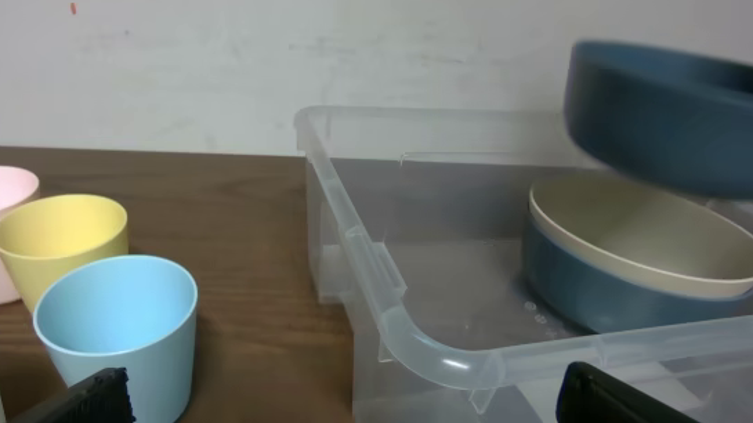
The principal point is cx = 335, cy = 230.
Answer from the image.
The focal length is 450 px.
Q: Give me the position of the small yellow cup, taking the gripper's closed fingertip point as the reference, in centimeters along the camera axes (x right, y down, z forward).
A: (-19.3, -3.3, 21.8)
